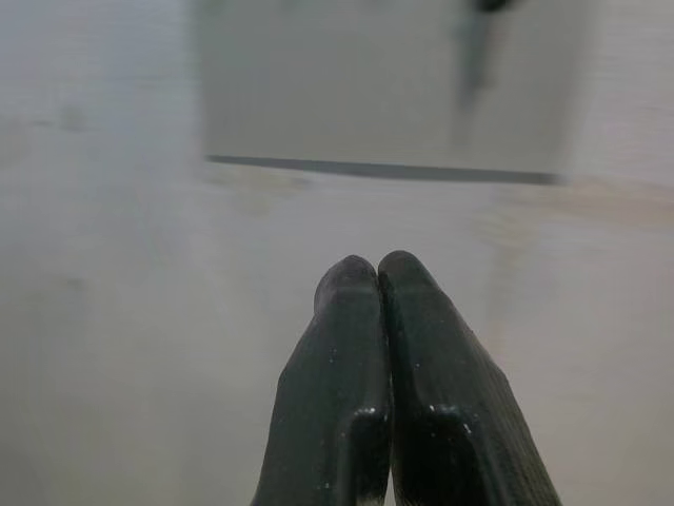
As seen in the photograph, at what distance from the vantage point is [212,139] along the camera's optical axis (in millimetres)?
358

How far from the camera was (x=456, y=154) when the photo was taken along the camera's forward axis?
306mm

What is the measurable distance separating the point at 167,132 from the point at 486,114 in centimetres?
26.0

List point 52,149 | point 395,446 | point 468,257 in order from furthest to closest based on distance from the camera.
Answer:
point 52,149 > point 468,257 > point 395,446

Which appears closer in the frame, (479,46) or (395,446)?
(395,446)

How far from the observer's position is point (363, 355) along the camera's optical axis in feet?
0.205

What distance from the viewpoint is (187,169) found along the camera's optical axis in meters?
0.376

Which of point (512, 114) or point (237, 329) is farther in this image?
point (237, 329)

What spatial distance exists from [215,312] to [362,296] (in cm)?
38.4

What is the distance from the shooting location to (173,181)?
0.386m

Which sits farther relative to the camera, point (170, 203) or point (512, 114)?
point (170, 203)

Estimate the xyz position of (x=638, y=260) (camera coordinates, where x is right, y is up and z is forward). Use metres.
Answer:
(0.218, -0.009, 0.307)

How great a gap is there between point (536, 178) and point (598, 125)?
0.161ft

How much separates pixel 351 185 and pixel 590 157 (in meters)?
0.169

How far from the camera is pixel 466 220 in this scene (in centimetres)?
32.6

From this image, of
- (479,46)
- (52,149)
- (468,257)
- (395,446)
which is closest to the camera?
(395,446)

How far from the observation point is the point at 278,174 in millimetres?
354

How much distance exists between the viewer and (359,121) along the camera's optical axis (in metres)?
0.316

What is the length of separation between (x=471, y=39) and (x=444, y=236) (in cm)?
13.9

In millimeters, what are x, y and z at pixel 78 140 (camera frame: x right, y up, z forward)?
(-242, 100, 397)

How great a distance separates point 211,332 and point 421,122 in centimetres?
29.6

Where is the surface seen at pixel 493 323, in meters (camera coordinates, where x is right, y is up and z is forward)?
(0.130, -0.062, 0.353)

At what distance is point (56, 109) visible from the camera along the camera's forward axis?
0.390 m
